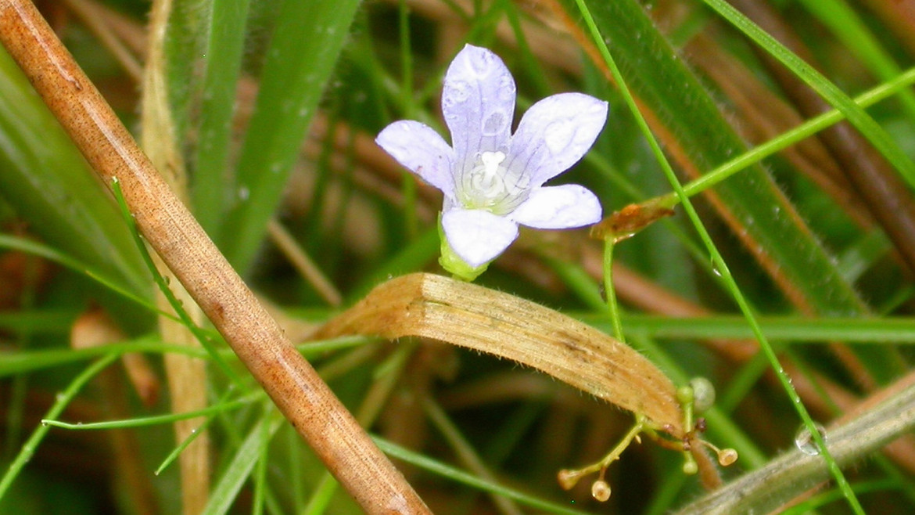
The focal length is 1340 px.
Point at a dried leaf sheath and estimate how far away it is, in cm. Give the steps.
Pixel: (514, 339)
Endpoints: (369, 295), (673, 389)
Size in pixels = √((673 − 369)² + (389 − 295)²) = 318 px
Physical size ≈ 1.4 cm
Depth = focal length × physical size ÷ size in pixels = 1340 × 1.4 ÷ 318 = 5.9 cm
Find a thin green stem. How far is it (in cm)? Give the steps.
Pixel: (168, 291)
Endpoints: (112, 181), (235, 383)
Size in pixels = √((235 − 112)² + (383 − 181)²) = 237 px
Physical size ≈ 1.1 cm
Depth = focal length × physical size ÷ size in pixels = 1340 × 1.1 ÷ 237 = 6.2 cm
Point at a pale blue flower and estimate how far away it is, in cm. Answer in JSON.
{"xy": [499, 159], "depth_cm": 6.1}
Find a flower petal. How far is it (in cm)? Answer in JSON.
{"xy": [478, 103], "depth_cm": 5.9}
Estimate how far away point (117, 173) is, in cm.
5.7
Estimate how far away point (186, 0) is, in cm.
6.5
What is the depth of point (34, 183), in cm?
7.1
